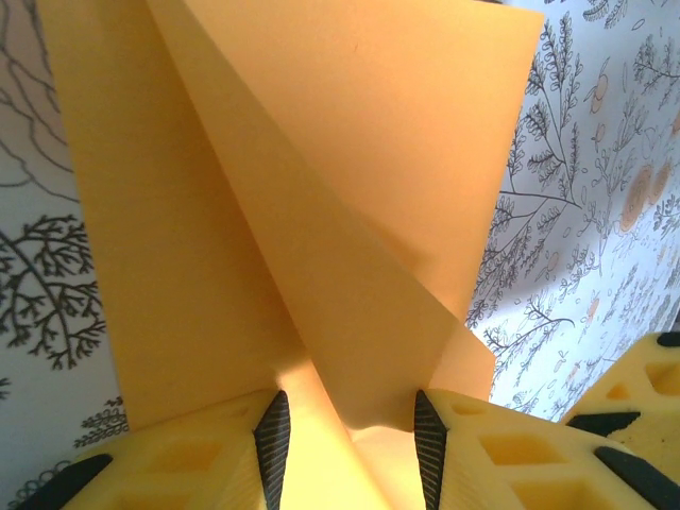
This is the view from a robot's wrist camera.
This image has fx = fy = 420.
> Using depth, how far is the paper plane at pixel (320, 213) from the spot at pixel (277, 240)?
0.4 inches
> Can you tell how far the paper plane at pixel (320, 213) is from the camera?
3.0 inches
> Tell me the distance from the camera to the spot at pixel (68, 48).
1.9 inches
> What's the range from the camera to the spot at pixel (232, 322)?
3.1 inches
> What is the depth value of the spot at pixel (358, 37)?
2.9 inches
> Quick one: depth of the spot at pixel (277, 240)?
2.9 inches
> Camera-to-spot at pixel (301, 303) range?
3.2 inches
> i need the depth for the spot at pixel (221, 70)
2.4 inches
